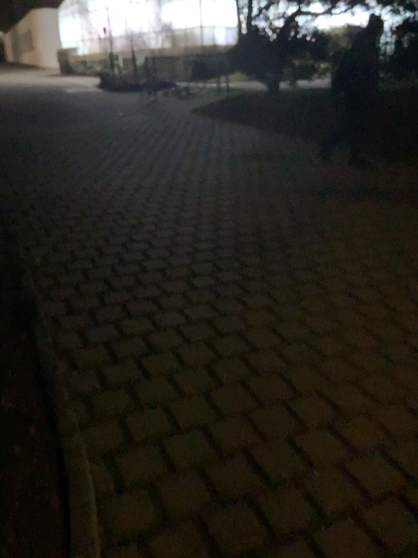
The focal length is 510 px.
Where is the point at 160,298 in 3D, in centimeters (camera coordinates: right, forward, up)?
(-31, 319, -12)

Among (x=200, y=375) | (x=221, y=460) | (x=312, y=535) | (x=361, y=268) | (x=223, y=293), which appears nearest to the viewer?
(x=312, y=535)

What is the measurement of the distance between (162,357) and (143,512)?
3.14 ft

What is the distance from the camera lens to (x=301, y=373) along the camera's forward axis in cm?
249

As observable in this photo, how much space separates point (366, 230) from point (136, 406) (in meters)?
2.95

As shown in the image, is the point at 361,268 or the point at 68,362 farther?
the point at 361,268

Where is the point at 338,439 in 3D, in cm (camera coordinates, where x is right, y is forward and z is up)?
(53, 208, -66)

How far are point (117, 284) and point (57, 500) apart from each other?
70.8 inches

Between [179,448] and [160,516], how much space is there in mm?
321

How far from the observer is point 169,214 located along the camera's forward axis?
477 centimetres

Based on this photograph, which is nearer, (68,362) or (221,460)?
(221,460)

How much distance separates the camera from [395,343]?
2755 millimetres

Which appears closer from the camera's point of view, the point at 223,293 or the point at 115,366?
the point at 115,366

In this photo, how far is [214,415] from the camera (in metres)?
2.19

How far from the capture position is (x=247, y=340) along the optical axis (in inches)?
109

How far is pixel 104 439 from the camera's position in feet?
6.67

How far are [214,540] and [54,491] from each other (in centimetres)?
57

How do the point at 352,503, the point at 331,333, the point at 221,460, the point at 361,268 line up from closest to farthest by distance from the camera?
the point at 352,503
the point at 221,460
the point at 331,333
the point at 361,268

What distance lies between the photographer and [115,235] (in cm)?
423

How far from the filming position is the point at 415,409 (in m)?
2.26

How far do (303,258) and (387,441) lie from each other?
1.92m

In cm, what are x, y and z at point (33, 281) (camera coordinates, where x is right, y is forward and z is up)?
(-115, 335, -2)

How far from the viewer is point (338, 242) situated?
4.15 metres
